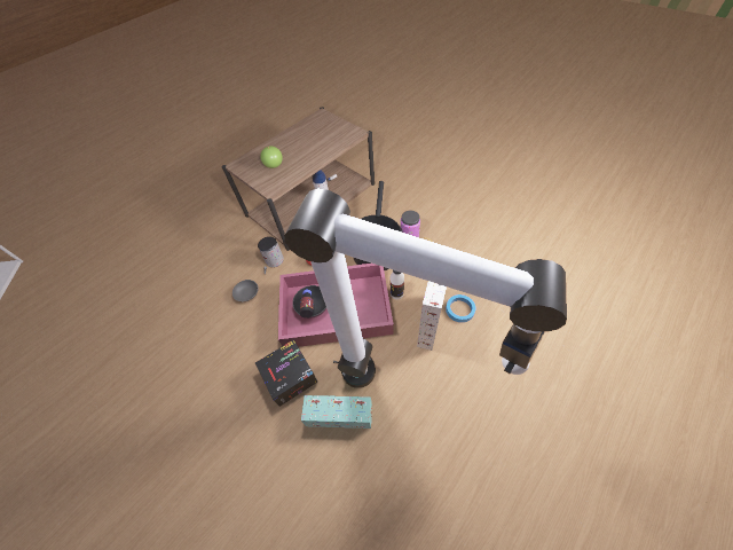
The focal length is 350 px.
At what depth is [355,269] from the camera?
131.3cm

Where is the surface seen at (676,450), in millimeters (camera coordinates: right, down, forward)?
(849, 482, 972)

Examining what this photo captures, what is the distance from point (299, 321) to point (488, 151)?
124.0cm

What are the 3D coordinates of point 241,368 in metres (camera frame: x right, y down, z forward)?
(-0.420, 0.313, 1.188)

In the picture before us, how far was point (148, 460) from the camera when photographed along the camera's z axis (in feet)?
3.42

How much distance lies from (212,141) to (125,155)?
47.1 centimetres

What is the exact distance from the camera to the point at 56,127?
2136mm

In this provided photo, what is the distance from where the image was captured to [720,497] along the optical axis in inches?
35.70

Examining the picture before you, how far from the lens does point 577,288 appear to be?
1.28 metres

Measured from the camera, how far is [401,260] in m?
0.57

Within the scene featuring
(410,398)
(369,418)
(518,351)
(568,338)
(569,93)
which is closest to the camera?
(518,351)

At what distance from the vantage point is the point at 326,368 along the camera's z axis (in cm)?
116.9

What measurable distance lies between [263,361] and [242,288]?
37.2 cm

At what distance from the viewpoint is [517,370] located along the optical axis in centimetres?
76.4

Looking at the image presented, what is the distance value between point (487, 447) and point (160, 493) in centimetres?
92.6

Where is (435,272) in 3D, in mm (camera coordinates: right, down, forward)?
(111, -5, 566)

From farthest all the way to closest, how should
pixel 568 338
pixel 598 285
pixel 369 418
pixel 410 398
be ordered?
1. pixel 598 285
2. pixel 568 338
3. pixel 410 398
4. pixel 369 418

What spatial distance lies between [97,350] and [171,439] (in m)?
0.47

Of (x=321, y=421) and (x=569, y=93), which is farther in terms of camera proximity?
(x=569, y=93)

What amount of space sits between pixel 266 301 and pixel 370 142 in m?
0.77

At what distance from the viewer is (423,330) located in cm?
108.3
